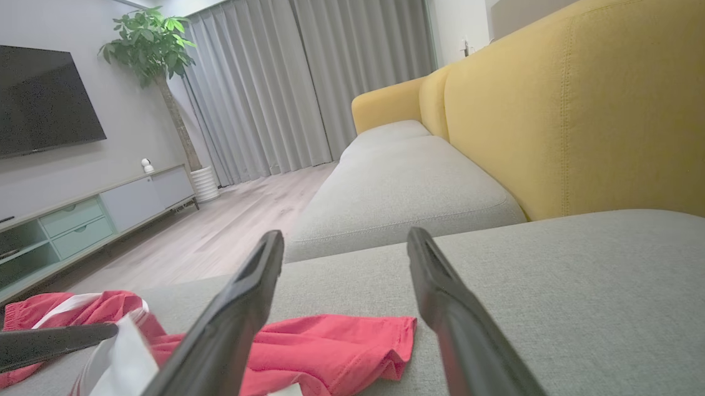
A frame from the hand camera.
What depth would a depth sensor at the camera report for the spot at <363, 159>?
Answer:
134cm from the camera.
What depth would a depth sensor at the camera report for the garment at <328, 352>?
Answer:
24cm from the camera.
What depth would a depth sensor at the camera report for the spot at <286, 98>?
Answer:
386cm from the camera.
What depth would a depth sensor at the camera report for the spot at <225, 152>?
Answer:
415cm from the camera.
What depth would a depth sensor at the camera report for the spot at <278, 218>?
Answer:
213cm from the camera.
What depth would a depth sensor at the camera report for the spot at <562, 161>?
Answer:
56cm from the camera.
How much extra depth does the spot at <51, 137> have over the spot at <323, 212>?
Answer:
Looks like 130cm.
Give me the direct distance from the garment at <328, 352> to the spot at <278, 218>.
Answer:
That's roughly 196cm.
